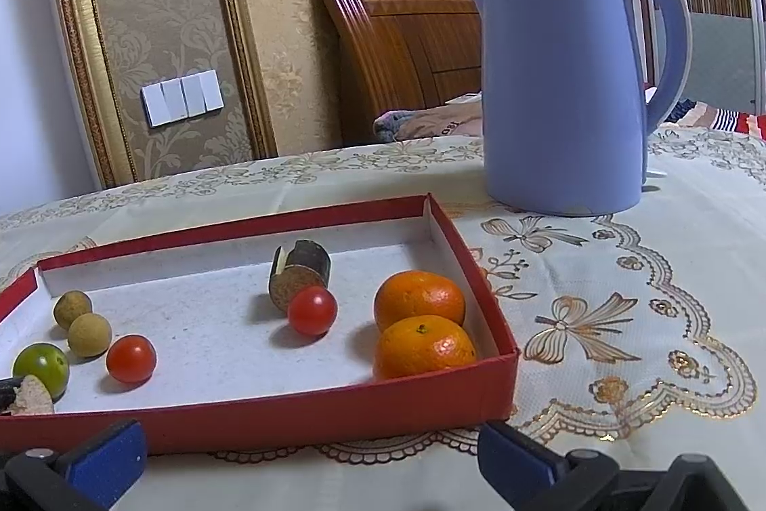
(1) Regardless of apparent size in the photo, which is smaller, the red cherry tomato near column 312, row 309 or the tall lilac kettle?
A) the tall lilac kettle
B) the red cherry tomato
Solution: B) the red cherry tomato
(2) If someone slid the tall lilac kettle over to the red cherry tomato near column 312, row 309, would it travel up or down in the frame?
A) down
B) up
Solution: A) down
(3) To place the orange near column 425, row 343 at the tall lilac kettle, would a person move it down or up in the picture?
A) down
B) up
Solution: B) up
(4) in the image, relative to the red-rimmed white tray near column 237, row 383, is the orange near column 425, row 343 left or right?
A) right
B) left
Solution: A) right
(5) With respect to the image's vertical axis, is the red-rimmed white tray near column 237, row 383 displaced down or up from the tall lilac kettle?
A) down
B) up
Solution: A) down
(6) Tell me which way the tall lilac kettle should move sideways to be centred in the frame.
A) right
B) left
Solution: B) left
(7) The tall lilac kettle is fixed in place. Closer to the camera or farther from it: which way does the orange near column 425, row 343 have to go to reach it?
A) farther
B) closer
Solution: A) farther
